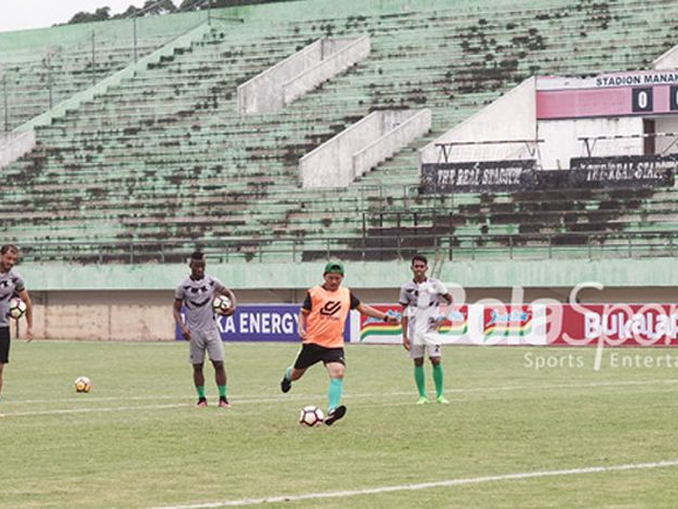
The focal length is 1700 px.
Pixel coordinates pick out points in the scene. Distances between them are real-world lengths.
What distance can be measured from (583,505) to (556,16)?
51426 mm

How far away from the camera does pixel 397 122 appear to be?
2254 inches

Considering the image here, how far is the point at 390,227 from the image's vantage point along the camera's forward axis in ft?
166

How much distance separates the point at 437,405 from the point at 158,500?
10.1m

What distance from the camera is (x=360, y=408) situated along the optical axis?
22002 mm

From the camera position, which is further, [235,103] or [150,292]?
[235,103]

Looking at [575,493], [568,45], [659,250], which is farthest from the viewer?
[568,45]

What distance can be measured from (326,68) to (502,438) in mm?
46638

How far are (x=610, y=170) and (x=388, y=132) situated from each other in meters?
8.77

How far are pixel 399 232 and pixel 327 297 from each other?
1212 inches

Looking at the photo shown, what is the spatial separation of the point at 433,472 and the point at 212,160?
43.9 meters

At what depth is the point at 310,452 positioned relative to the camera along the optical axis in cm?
1625

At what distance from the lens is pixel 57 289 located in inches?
2093

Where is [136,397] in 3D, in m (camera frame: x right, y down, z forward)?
(-3.01, 2.12, 25.25)

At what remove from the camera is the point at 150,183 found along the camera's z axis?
2254 inches

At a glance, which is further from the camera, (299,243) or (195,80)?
(195,80)

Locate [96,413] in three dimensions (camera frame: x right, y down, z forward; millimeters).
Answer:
(-3105, 2032, 21824)

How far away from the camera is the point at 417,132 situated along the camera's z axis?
187 ft

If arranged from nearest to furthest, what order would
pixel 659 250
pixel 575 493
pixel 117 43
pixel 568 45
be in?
pixel 575 493 → pixel 659 250 → pixel 568 45 → pixel 117 43

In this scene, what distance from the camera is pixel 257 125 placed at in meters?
60.2

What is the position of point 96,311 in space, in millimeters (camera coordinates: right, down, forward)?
(-7368, 1730, 51798)

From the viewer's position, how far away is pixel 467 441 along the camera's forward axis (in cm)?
1723

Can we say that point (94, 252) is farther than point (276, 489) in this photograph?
Yes
